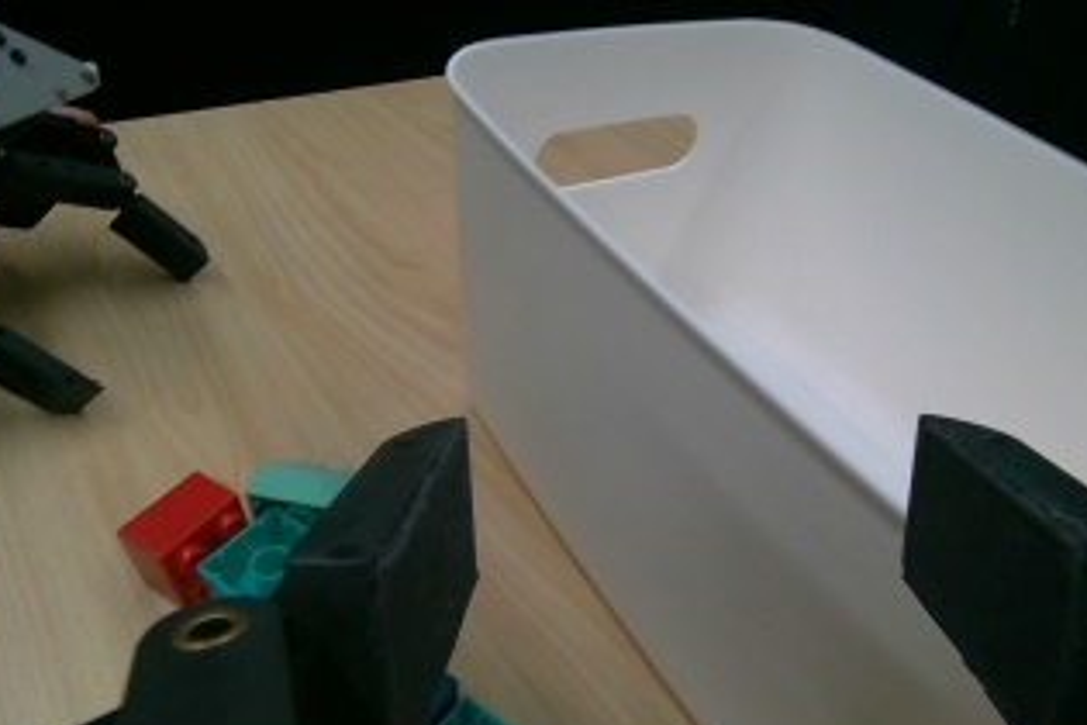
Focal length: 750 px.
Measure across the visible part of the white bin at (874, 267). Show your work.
Actual size ≈ 22.0 cm
Edges: (559, 527), (1084, 169)
Apparent size = √((1084 − 559)² + (527 − 169)²) = 635 px
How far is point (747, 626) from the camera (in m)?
0.190
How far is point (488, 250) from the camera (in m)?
0.242
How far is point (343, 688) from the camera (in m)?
0.069
